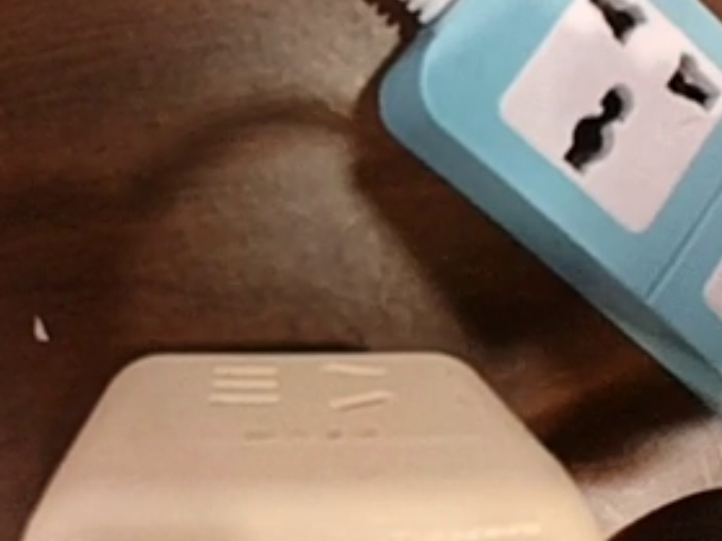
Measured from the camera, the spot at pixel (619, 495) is 18.0 centimeters away.
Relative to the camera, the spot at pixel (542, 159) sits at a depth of 13.8 centimeters.
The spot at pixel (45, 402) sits 15.8 centimeters from the camera.
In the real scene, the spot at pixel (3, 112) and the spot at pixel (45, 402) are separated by 5.6 centimeters, point to point.
